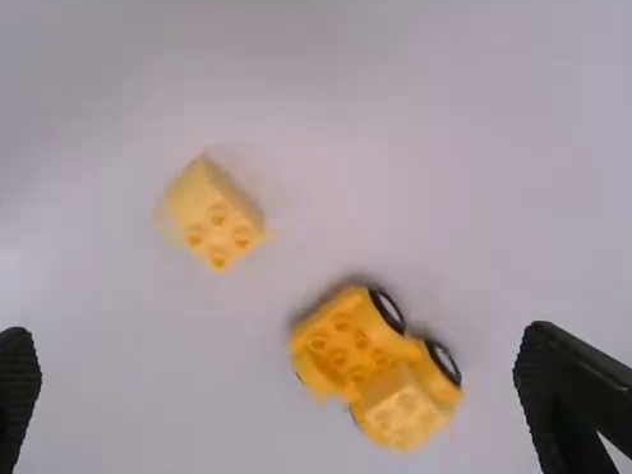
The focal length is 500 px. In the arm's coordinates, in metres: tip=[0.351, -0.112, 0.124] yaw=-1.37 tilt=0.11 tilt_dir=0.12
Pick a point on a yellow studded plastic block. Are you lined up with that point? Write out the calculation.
Yellow studded plastic block: pixel (218, 221)
Going straight down, the gripper lands at: (274, 136)
Gap right in the image ≈ -0.027 m
Gap up in the image ≈ -0.035 m
Image right, in the arm's axes = (cos(yaw), sin(yaw)) = (cos(-1.37), sin(-1.37)) = (0.199, -0.980)
Image up, in the arm's axes = (-sin(yaw), cos(yaw)) = (0.980, 0.199)
Move = gap right * image right + gap up * image up = -0.027 * (0.199, -0.980) + (-0.035) * (0.980, 0.199) = (-0.040, 0.019) m
New position = tip + move = (0.351, -0.112) + (-0.040, 0.019) = (0.311, -0.093) m
Length of the move = sqrt((-0.040)^2 + 0.019^2) = 0.044 m
Lined up (within 0.02 m)? 0.044 >= 0.02, so no
